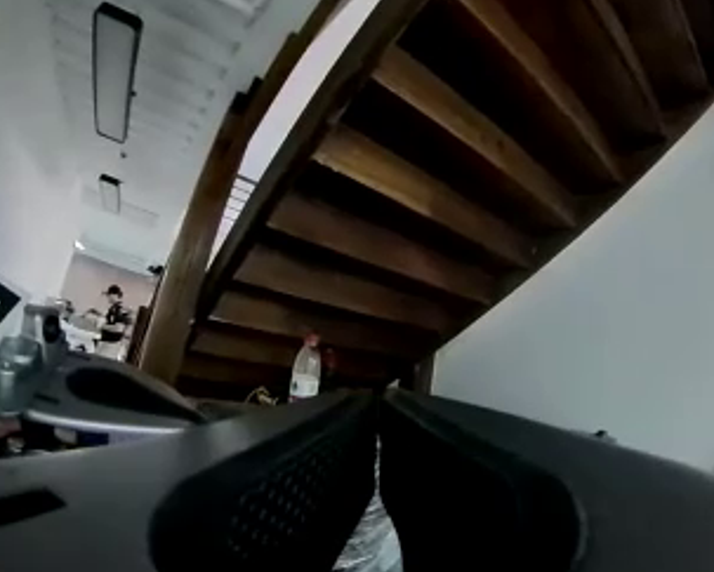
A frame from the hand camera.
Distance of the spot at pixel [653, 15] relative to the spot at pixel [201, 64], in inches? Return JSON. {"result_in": 81.6}
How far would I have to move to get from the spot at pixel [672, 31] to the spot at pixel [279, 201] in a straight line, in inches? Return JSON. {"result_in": 56.0}
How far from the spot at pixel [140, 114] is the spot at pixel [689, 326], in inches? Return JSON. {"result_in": 129.5}
